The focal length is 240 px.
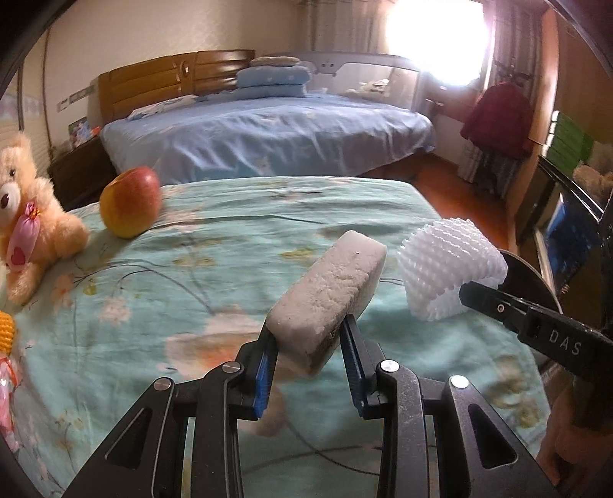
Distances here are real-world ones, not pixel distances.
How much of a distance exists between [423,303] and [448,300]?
18 millimetres

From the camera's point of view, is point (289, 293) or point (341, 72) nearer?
point (289, 293)

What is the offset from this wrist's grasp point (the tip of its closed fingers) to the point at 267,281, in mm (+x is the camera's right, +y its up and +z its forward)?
(-37, 18, 74)

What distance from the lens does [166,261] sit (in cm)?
21.5

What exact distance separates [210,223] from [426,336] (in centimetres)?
25.4

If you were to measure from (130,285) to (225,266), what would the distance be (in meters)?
0.106

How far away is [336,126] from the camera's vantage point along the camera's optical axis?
630 millimetres

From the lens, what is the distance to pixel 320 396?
136 millimetres

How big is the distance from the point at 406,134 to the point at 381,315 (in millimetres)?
1152

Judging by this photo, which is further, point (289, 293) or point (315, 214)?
point (315, 214)

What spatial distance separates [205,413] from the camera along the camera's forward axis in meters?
0.053

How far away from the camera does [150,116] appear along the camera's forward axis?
3.673 ft

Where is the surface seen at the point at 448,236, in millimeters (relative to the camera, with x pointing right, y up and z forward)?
(91, 17, 136)

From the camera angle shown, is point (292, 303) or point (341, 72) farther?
point (341, 72)

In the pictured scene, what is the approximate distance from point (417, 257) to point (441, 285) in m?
0.025

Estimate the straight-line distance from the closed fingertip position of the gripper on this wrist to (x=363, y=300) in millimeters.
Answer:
33

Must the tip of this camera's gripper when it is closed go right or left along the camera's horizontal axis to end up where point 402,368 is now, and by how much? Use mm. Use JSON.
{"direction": "right", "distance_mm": 33}

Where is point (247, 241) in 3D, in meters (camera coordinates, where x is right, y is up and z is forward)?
(-0.066, 0.023, 0.242)

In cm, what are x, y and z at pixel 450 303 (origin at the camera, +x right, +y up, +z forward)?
(9.4, -2.8, 13.6)

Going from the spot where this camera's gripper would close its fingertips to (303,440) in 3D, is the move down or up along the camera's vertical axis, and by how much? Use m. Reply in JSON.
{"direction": "down", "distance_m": 0.073}

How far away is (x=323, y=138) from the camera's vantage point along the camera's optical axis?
587 mm

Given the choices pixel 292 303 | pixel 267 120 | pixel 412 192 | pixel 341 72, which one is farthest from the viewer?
pixel 341 72

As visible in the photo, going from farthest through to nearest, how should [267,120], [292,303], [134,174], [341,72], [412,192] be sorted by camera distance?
[341,72] → [267,120] → [412,192] → [134,174] → [292,303]

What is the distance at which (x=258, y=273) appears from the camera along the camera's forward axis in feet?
0.691

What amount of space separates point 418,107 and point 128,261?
1.925m

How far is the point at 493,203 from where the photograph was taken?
1582mm

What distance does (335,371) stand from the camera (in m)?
0.149
